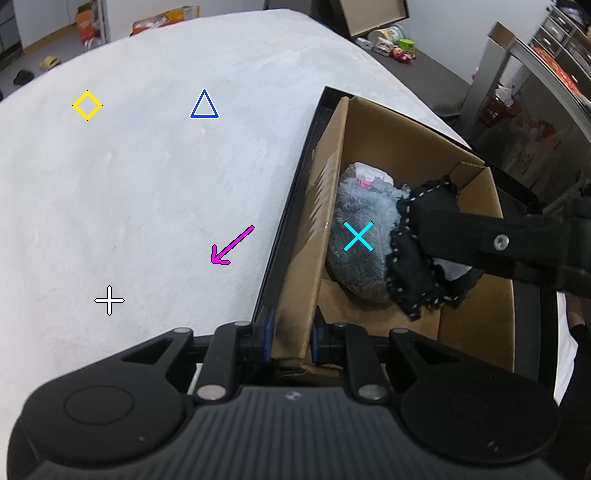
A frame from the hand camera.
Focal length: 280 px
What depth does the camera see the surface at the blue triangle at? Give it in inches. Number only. 11.1
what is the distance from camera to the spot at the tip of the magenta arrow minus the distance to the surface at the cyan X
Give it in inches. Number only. 1.2
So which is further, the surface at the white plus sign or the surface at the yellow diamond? surface at the yellow diamond
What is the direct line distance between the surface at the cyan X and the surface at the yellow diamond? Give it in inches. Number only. 14.8
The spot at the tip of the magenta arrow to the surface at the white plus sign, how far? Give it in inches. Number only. 3.5
